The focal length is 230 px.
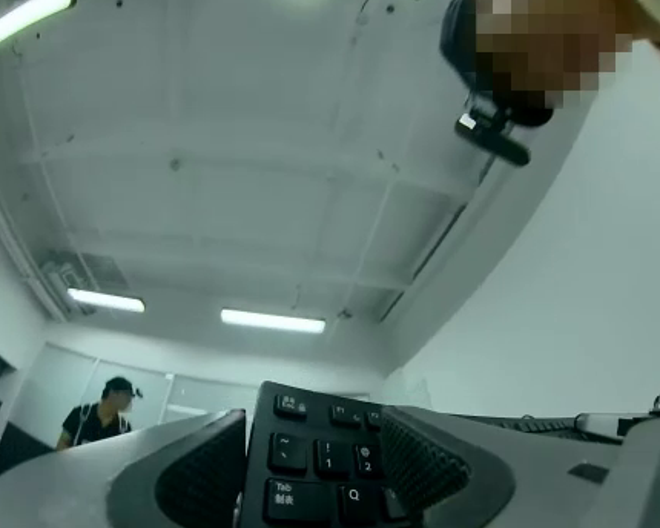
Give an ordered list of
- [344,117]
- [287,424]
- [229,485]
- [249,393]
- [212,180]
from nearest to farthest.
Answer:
[229,485], [287,424], [344,117], [212,180], [249,393]

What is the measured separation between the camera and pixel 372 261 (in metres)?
3.116

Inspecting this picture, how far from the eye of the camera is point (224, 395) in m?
2.347

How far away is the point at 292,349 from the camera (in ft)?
10.041

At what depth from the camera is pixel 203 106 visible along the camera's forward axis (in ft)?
5.486

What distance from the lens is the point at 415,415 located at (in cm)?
7.1

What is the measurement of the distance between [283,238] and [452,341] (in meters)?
2.149

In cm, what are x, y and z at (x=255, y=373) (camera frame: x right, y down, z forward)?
(-95.0, 140.0, 266.1)

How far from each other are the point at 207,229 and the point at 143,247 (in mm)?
927

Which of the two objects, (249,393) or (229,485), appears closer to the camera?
(229,485)

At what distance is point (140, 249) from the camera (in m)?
2.410

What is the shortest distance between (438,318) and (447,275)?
0.513 metres

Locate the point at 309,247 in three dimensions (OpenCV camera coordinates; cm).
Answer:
(-25.3, -20.2, 285.4)

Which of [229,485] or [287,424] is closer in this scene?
[229,485]

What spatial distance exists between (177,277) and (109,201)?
135.2 cm

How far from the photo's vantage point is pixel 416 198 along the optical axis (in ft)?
8.197

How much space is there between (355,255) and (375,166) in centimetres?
122.1

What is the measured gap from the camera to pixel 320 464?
7.1 centimetres

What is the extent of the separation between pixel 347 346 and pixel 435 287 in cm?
151.3

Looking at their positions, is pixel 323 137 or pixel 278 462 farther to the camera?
pixel 323 137

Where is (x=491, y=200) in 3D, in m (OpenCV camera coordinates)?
(1.598, -0.662, 2.064)

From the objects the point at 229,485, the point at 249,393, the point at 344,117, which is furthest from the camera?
the point at 249,393

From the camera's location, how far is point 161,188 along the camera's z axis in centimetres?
211.2
